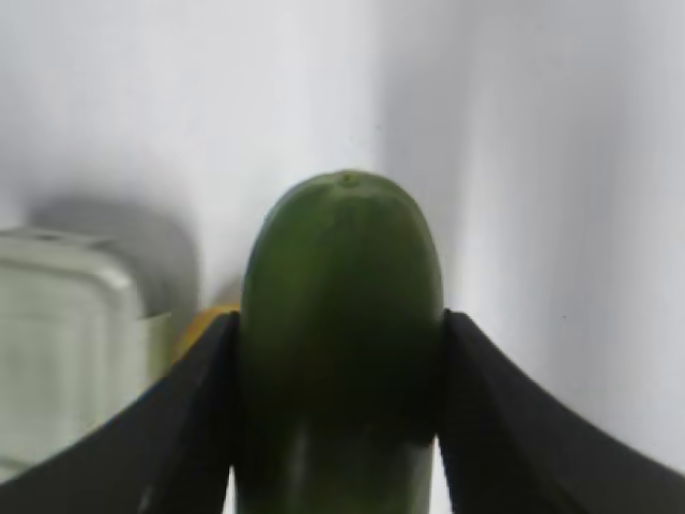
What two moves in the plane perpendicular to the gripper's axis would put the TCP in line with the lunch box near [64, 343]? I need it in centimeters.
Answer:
left by 12.2 / down by 6.8
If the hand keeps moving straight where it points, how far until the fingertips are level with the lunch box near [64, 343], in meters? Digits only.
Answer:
0.100
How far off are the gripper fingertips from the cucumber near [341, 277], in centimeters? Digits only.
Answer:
3.5
